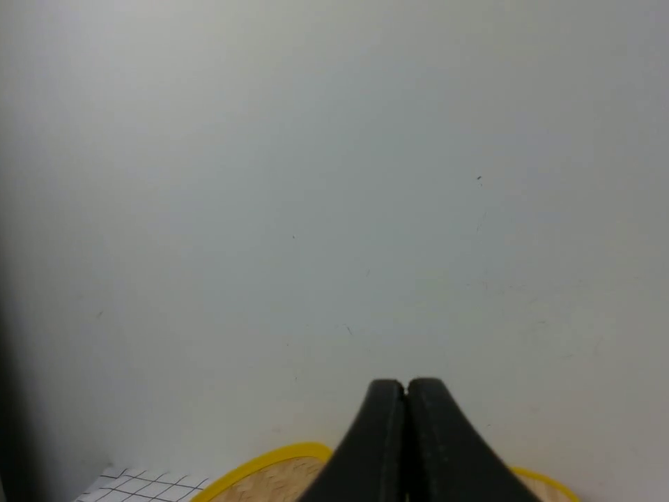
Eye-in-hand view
[request] How far does the spot at (605,456) sit from the spot at (63,461) (cm)?
[reply] 90.7 cm
[request] How far does the spot at (473,441) sit from the spot at (270,30) (cm)?
[reply] 64.9 cm
[request] How far does the spot at (513,111) sit from the spot at (102,47) (cm)?
[reply] 50.7 cm
